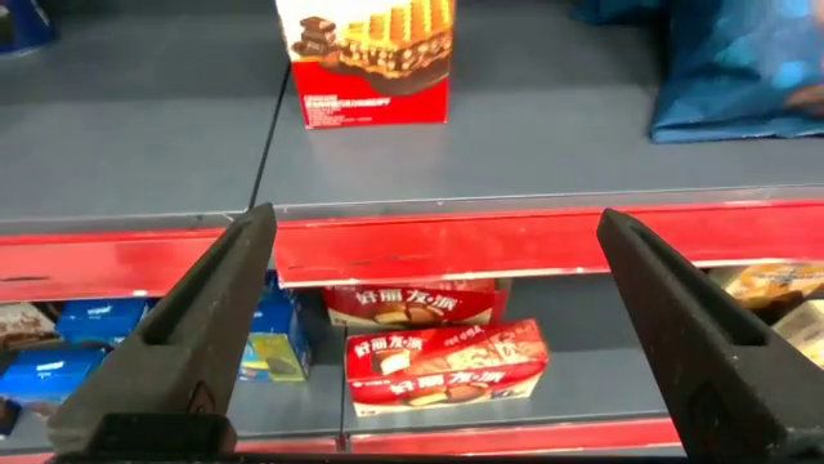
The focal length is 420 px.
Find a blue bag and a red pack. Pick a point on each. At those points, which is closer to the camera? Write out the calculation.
Blue bag: pixel (742, 90), depth ≈ 25.0 cm
Red pack: pixel (451, 366), depth ≈ 49.2 cm
Depths: 25.0 < 49.2
Closer: blue bag
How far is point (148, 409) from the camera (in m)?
0.063
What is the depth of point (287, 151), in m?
0.270
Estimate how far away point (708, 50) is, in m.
0.261
